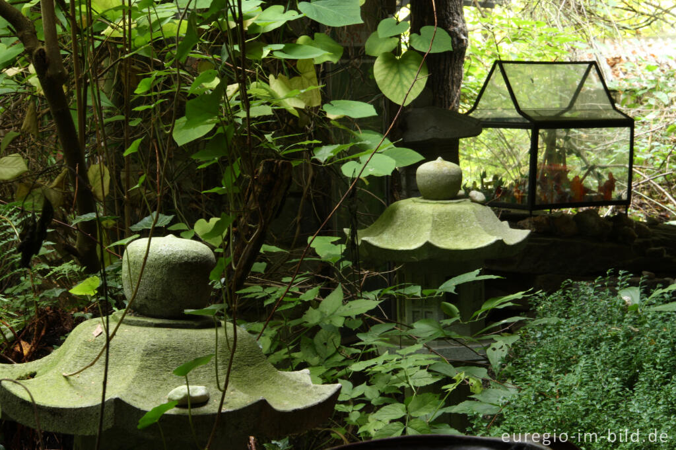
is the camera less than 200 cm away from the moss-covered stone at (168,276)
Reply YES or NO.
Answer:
YES.
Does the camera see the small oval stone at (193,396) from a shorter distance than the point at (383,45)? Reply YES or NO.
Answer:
YES.
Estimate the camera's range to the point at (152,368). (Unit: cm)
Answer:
~132.5 cm.
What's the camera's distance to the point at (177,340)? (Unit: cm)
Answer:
~135.2 cm.
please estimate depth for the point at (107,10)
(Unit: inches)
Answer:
~64.3 in.
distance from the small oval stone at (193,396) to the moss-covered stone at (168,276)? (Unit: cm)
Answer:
~18.6 cm.
